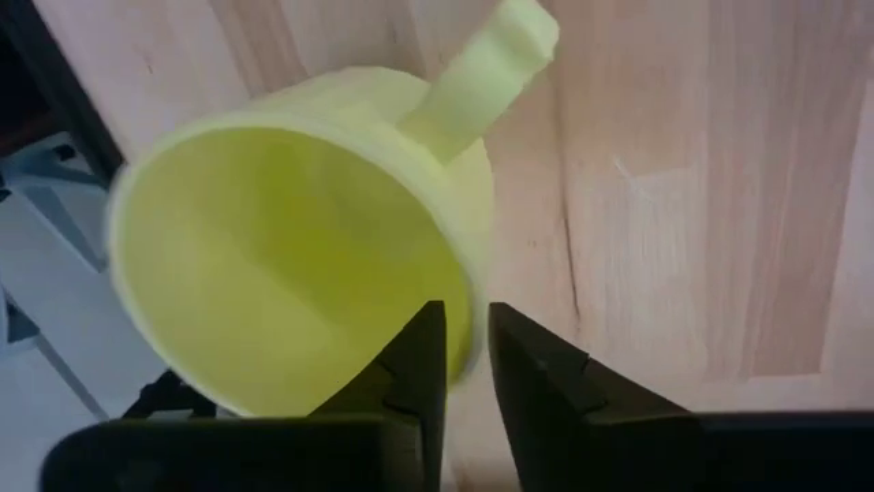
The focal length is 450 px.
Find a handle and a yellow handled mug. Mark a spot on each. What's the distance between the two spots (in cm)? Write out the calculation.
Handle: at (485, 69), depth ≈ 8.1 cm
Yellow handled mug: at (294, 260), depth ≈ 15.2 cm
Difference across the image ≈ 6.8 cm
Depth difference = 15.2 - 8.1 = 7.1 cm
Distance = sqrt(difference across the image^2 + depth difference^2) = sqrt(6.8^2 + 7.1^2) = 9.8 cm
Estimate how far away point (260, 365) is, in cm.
13.0
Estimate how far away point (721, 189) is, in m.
0.158
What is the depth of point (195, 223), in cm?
11.8
